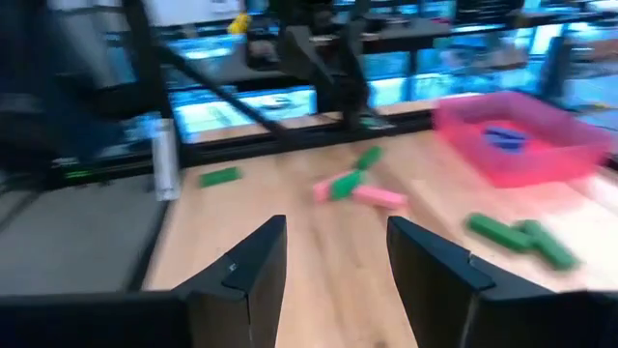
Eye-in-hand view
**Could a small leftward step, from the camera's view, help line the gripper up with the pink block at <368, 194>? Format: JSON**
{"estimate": "no"}

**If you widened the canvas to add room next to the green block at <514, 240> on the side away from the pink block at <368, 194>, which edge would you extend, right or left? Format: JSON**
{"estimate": "right"}

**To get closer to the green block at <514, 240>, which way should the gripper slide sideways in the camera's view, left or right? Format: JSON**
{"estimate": "right"}

